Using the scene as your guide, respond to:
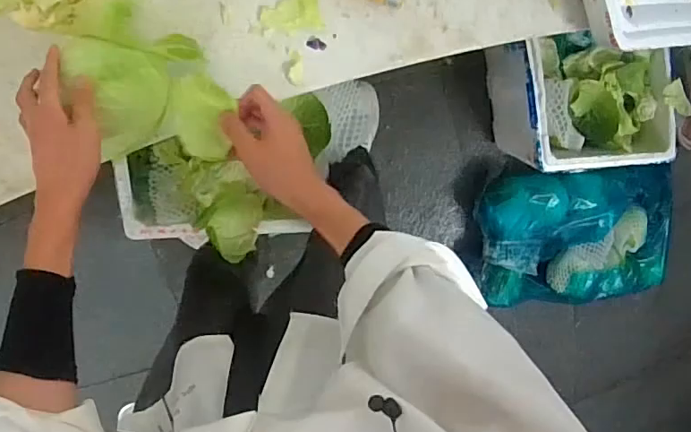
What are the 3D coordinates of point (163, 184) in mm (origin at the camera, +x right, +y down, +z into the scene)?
(-372, -70, 1100)

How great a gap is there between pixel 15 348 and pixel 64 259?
0.279 ft

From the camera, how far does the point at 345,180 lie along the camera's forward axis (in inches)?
47.08

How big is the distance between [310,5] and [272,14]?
1.77 inches

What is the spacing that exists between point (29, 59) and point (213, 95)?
237mm

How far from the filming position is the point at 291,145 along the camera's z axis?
0.524 metres

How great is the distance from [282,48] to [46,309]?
39.1cm

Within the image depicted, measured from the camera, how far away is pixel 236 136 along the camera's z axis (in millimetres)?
537

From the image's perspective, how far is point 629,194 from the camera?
1467mm

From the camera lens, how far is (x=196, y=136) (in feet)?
1.819

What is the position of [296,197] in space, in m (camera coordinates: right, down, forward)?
(-0.045, -0.017, 0.513)

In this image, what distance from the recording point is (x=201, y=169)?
3.450ft

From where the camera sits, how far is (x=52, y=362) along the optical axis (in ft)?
1.260

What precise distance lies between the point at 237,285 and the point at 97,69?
579mm

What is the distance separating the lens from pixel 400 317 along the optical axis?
413 millimetres

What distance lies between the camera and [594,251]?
59.47 inches

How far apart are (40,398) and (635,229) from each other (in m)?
1.624

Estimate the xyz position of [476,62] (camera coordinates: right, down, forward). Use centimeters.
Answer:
(37.2, -41.1, 142.2)
